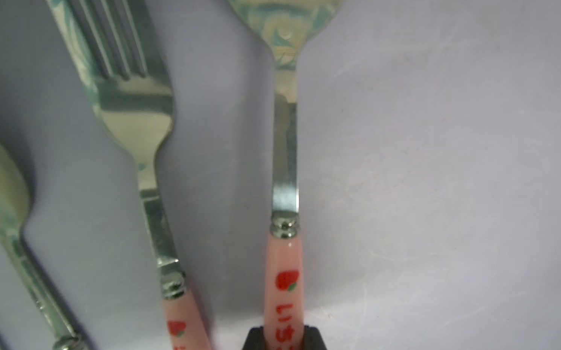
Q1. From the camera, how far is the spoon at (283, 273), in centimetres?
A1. 7.2 centimetres.

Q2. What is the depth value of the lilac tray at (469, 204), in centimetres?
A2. 9.7 centimetres.

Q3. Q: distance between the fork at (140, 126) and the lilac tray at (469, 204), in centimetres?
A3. 12.0 centimetres.

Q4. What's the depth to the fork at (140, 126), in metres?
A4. 0.078 metres.

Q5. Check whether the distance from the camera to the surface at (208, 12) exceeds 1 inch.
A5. Yes.

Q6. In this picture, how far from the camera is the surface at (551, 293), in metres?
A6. 0.115 metres.

